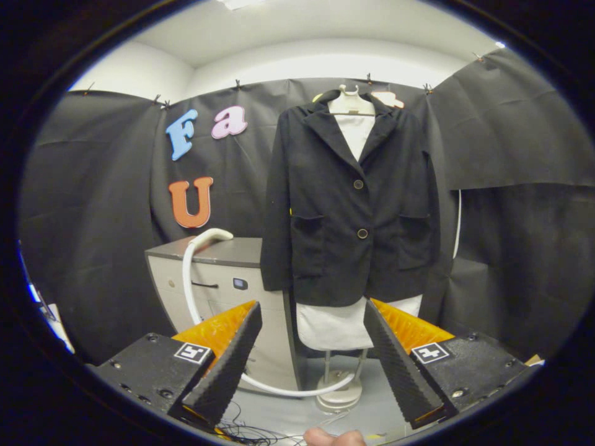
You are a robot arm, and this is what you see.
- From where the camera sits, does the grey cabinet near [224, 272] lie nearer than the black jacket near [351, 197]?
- no
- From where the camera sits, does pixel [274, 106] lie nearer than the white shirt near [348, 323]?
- no
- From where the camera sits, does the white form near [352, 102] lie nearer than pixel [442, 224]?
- yes
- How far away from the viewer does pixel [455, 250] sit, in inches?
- Around 33.2 in.
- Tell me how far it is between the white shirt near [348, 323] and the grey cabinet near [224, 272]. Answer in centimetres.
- Looks like 36.3 cm.
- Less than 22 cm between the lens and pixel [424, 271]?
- no
